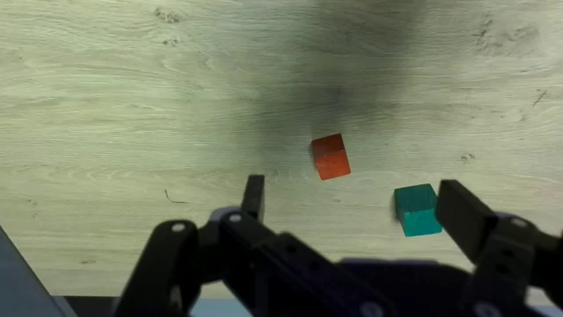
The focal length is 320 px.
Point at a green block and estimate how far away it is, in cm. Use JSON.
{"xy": [418, 211], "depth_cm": 43.3}
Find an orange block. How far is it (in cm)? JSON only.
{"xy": [331, 157], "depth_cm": 41.4}
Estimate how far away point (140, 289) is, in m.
0.082
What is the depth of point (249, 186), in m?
0.143
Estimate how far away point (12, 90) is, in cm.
38.7
